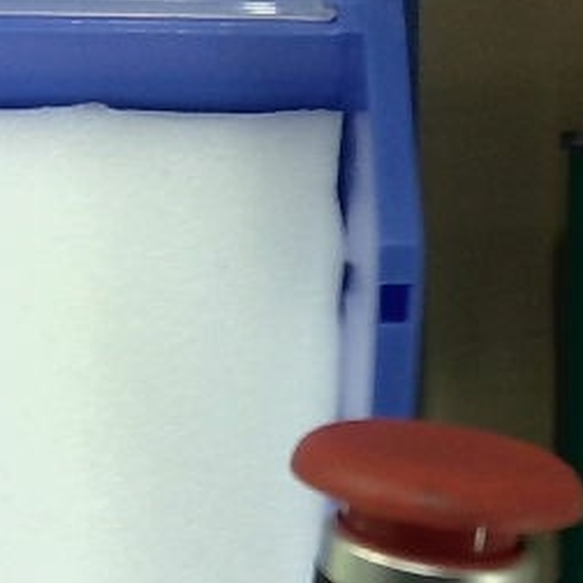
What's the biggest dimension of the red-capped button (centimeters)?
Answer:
4.2 centimeters, roughly.
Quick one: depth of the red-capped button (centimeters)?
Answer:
The depth is 14.6 centimeters.
